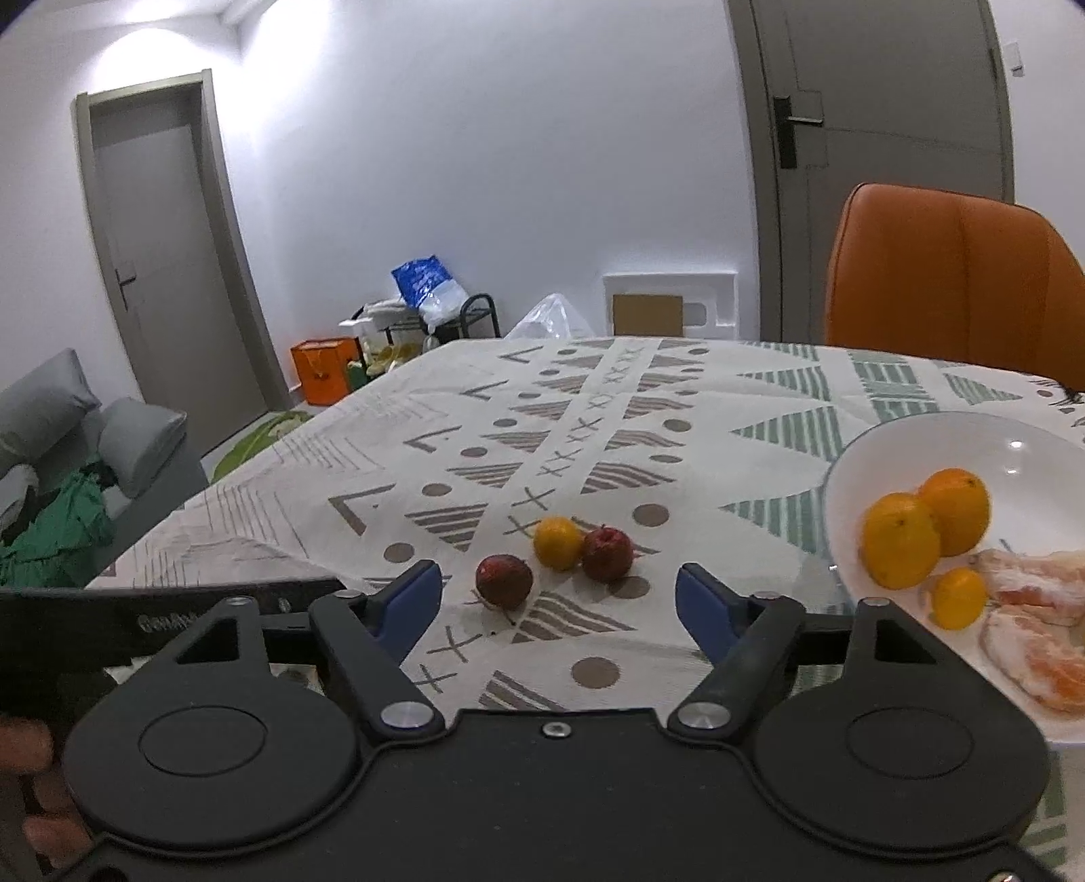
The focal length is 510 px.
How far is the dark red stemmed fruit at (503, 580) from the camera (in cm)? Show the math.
Real span ≈ 2.5 cm
Endpoints: (477, 569), (529, 591)
Span in pixels = √((529 − 477)² + (591 − 569)²) = 56 px
Depth = focal length × real span ÷ span in pixels = 510 × 2.5 ÷ 56 = 22.8 cm
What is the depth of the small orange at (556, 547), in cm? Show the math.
Real span ≈ 2.5 cm
Endpoints: (552, 568), (563, 517)
Span in pixels = √((563 − 552)² + (568 − 517)²) = 52 px
Depth = focal length × real span ÷ span in pixels = 510 × 2.5 ÷ 52 = 24.5 cm
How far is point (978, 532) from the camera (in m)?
0.165
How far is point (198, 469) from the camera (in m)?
1.330
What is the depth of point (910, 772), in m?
0.038
